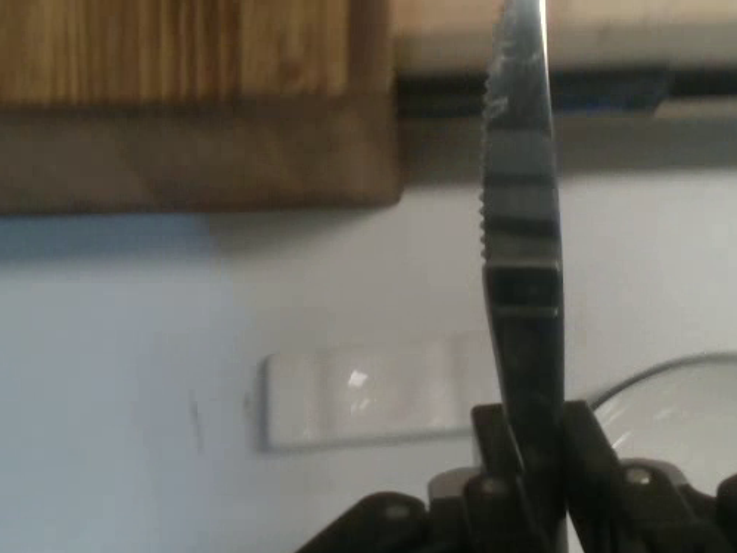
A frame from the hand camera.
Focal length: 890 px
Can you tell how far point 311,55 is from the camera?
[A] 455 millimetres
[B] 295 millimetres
[B]
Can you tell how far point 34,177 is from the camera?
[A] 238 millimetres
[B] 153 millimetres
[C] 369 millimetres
[C]
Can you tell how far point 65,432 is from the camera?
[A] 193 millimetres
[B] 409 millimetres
[B]
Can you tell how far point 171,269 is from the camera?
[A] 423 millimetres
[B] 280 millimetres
[A]
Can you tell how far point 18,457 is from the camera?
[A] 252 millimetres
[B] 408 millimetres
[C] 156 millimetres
[B]
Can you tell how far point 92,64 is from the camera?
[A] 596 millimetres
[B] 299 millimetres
[B]
